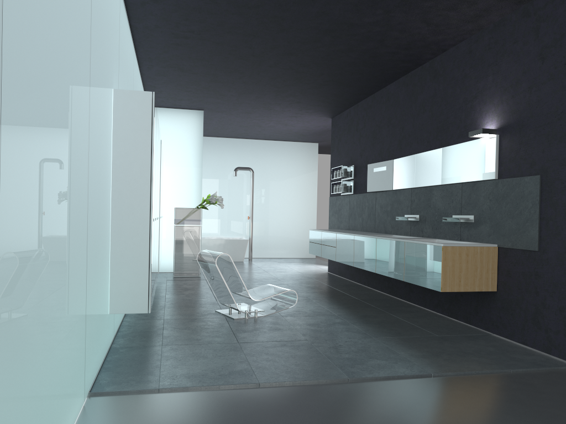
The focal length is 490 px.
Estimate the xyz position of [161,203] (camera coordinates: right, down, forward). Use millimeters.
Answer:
(-2178, -344, 8758)

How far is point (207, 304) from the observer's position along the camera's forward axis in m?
7.41

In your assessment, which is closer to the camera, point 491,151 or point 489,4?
point 489,4

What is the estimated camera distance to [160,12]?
5.91 meters

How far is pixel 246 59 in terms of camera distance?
764cm

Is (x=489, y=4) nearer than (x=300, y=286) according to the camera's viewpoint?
Yes

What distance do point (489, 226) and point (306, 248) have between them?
10.2 m

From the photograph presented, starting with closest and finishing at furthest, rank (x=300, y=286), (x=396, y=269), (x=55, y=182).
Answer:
(x=55, y=182)
(x=396, y=269)
(x=300, y=286)

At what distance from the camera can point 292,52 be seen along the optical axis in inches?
284

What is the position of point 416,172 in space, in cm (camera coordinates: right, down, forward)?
(211, -79, 774)

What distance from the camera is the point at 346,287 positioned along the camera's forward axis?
31.4ft

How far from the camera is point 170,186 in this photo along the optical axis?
11.2 m

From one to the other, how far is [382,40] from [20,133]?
571 cm

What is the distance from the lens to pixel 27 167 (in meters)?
2.02

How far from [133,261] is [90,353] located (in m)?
1.26

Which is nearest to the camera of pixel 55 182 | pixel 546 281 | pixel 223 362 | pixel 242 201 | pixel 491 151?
pixel 55 182

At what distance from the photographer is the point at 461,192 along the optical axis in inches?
258

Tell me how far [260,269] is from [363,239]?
4977mm

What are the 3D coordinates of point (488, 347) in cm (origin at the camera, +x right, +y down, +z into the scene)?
(222, 135, 528)

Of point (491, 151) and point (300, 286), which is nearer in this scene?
point (491, 151)

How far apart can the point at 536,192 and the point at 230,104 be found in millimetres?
7072

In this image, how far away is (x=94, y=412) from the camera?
11.1 ft

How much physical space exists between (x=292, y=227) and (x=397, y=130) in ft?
25.3
